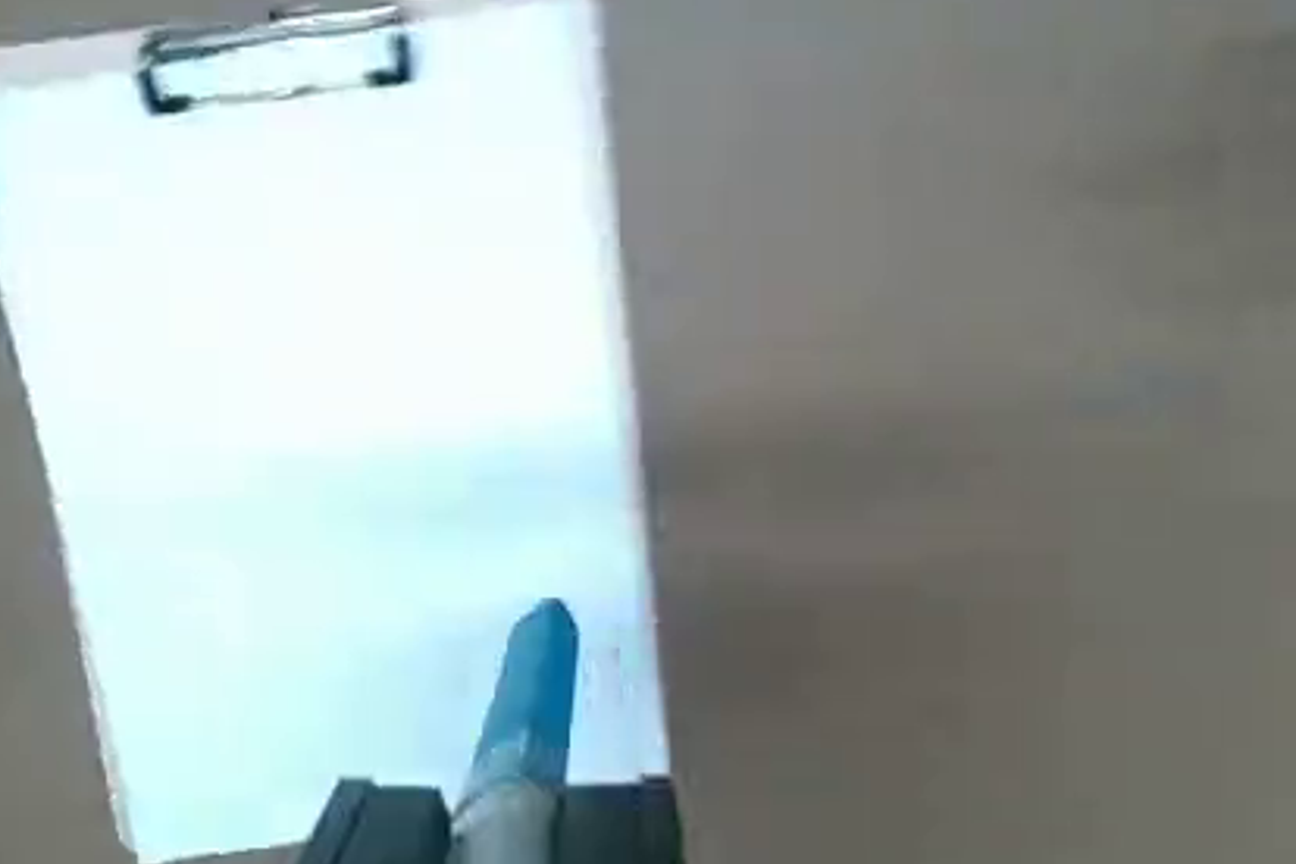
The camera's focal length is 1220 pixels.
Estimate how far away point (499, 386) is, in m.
0.44
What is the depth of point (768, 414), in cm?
44.0
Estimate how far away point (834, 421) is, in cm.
44.0
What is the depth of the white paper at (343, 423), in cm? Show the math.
True size ~ 22.1 cm
Edges: (44, 460), (634, 388)
Apparent size = sqrt((634 - 44)**2 + (460 - 388)**2) = 594 px
Distance = focal length * true size / apparent size = 1220 * 22.1 / 594 = 45.4 cm
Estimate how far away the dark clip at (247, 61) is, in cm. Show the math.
True size ~ 9.7 cm
Edges: (135, 76), (412, 41)
Apparent size = sqrt((412 - 135)**2 + (76 - 41)**2) = 279 px
Distance = focal length * true size / apparent size = 1220 * 9.7 / 279 = 42.4 cm
